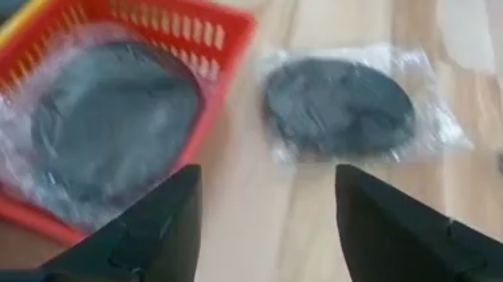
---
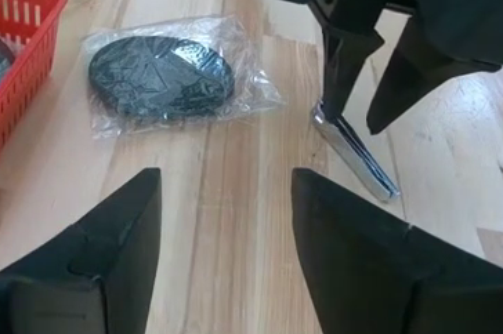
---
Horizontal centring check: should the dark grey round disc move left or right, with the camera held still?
right
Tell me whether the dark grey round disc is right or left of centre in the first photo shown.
right
